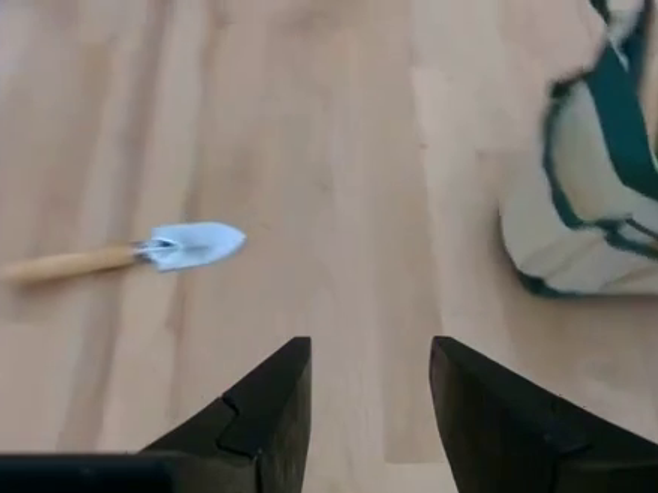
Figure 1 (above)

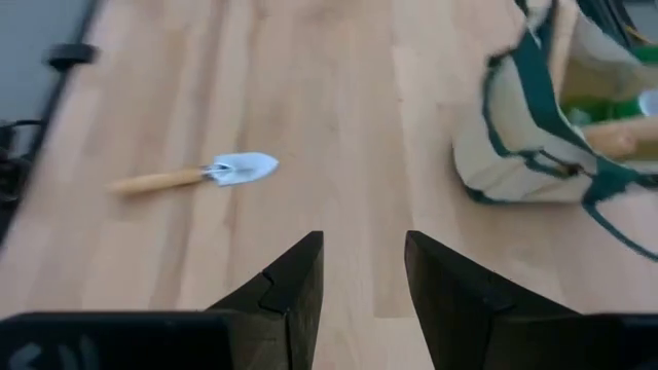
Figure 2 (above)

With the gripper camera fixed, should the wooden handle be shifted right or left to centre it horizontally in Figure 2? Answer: right
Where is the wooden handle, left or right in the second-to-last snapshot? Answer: left
